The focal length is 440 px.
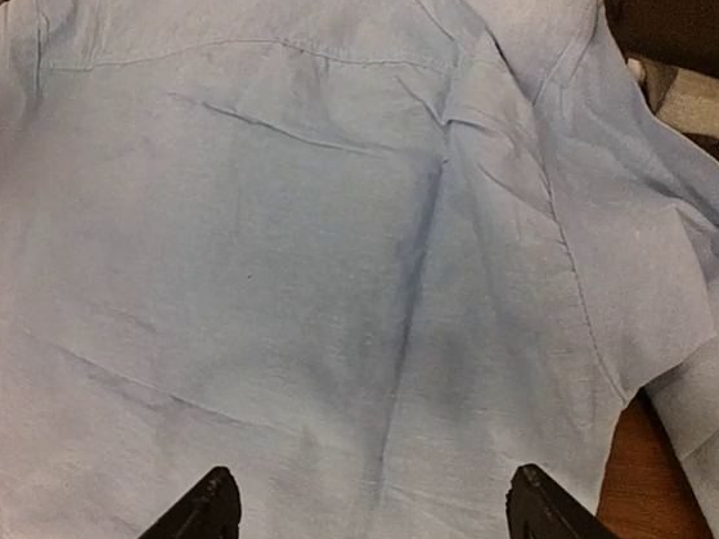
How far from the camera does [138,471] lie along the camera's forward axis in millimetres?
187

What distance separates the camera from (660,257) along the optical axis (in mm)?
157

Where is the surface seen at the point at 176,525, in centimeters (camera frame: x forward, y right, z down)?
(6.6, -3.4, 4.7)

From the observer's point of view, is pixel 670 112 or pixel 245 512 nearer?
pixel 670 112

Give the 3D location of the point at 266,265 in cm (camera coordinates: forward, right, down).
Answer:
(19.6, -4.2, -0.2)

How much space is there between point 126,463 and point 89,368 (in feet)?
0.19

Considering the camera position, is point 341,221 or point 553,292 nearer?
point 553,292

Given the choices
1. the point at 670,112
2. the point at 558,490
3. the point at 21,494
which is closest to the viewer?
the point at 558,490

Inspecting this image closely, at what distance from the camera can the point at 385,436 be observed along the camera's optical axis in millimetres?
168

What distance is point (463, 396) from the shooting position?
167mm

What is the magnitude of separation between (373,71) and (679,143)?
147 mm

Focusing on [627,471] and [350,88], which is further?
[350,88]

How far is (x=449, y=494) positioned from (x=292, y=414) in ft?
0.24

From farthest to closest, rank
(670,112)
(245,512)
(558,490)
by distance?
(245,512), (670,112), (558,490)

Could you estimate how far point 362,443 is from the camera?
0.17m

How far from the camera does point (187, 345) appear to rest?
19.6 centimetres

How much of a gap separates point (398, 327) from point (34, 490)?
0.25 metres

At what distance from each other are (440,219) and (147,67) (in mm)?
214

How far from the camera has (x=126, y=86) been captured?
24.4cm

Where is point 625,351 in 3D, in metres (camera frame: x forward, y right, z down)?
(0.160, 0.113, 0.036)

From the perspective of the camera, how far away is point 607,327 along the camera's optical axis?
0.16 meters

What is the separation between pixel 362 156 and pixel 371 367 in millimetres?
95

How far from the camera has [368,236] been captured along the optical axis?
0.619ft
